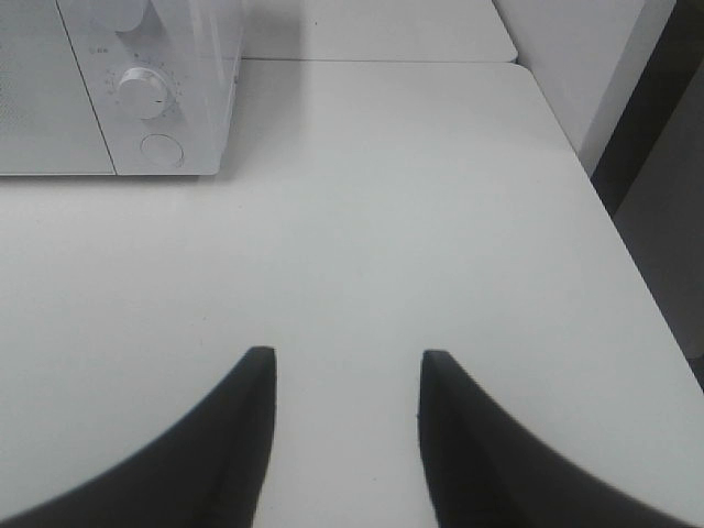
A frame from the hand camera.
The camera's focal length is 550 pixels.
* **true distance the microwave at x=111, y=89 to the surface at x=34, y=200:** 14.2 cm
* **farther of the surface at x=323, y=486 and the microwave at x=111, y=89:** the microwave at x=111, y=89
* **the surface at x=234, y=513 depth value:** 8.0 cm
